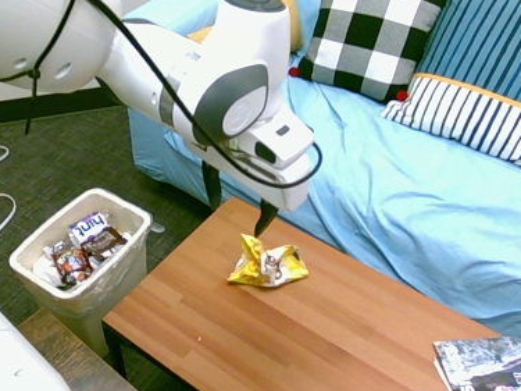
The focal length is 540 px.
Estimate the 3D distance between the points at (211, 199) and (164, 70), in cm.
30.9
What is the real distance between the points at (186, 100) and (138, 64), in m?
0.07
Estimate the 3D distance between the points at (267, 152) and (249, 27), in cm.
15.3
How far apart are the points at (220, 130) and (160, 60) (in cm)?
9.7
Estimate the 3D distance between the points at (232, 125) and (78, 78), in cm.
22.8
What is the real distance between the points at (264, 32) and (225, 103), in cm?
9.1
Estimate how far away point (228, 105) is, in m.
0.55
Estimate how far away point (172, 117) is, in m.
0.57
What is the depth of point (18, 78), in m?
0.37
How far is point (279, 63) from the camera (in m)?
0.61
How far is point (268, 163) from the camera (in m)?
0.67
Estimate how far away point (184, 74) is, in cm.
55.3
